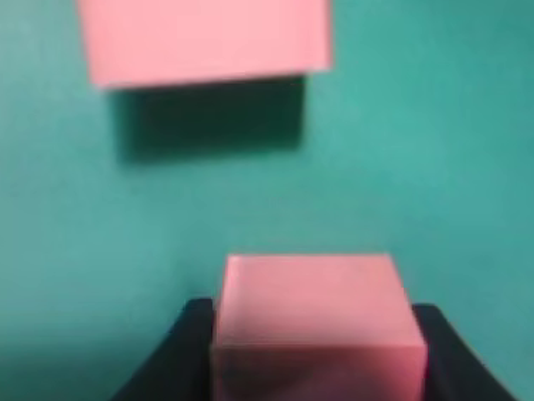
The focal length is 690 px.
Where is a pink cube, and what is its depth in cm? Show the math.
Position in the image: (317, 347)
Endpoints: (214, 384), (422, 384)
Size in the image = 422 − 214 = 208 px
Physical size ≈ 2.9 cm
Depth = focal length × physical size / size in the image = 690 × 2.9 / 208 = 9.6 cm
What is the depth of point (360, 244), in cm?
12.9
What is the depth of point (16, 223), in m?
0.121
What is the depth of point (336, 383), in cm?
9.8
